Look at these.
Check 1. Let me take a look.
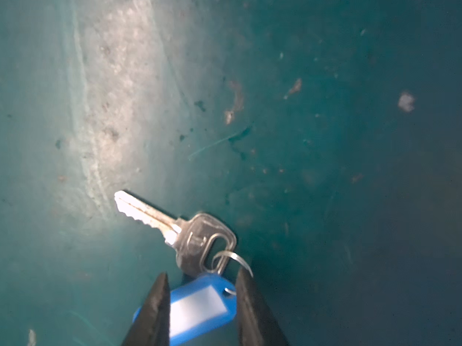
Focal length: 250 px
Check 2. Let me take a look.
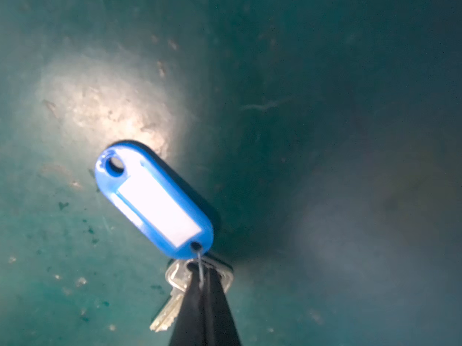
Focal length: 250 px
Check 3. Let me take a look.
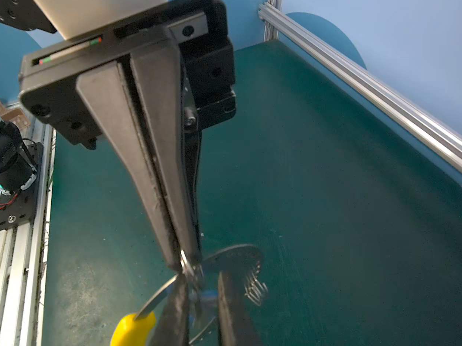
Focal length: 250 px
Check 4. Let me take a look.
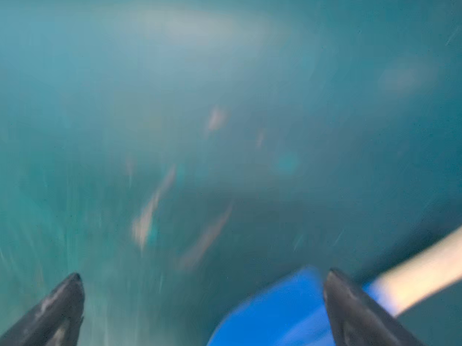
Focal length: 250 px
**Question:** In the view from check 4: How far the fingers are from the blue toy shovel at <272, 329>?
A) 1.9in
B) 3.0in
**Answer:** B

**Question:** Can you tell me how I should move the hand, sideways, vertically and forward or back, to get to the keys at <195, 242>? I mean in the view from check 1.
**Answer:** 0.0in right / 0.2in up / 0.5in forward

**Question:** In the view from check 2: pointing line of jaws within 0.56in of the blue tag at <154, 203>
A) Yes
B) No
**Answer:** B

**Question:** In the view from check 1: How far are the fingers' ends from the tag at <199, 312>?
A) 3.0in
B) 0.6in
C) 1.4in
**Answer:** B

